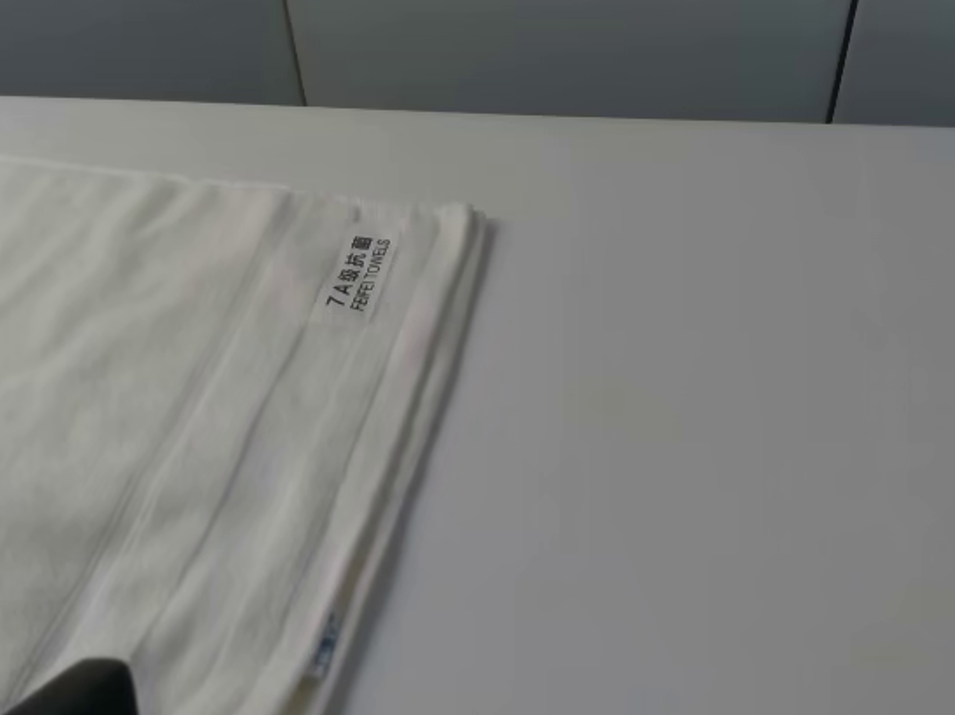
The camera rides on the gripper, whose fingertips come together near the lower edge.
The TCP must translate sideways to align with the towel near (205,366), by 0.149m to the left.
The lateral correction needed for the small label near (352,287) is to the left.
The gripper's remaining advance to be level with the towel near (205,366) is 0.381m.
